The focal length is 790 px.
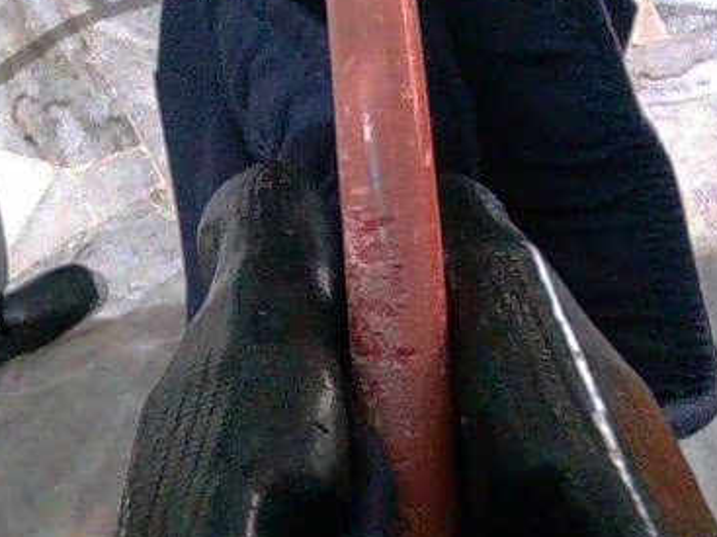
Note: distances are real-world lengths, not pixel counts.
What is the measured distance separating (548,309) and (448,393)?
0.010m

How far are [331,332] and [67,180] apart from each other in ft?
2.715

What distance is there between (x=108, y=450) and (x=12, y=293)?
0.588 feet

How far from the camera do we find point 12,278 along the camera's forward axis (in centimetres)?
79.0

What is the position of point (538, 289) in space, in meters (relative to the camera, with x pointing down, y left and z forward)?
(0.002, -0.015, 0.067)

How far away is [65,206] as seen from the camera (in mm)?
817

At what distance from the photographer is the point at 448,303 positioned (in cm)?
6.9

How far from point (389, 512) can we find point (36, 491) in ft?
2.489

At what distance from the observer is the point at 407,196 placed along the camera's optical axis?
0.068 m

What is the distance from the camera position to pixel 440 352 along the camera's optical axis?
66 mm

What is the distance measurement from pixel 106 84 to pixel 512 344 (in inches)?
34.76

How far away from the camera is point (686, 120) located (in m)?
0.946

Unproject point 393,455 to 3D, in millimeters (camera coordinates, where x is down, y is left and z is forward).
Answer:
(14, -3, 64)

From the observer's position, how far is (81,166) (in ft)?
2.729

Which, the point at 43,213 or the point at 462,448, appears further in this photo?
the point at 43,213

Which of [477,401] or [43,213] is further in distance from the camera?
[43,213]

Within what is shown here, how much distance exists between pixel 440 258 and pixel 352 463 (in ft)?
0.060

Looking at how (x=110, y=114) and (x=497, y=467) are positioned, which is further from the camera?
(x=110, y=114)

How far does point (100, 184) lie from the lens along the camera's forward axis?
32.63 inches

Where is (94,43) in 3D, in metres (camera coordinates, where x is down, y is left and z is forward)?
(-0.261, 0.307, 0.881)

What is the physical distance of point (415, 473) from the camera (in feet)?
0.211
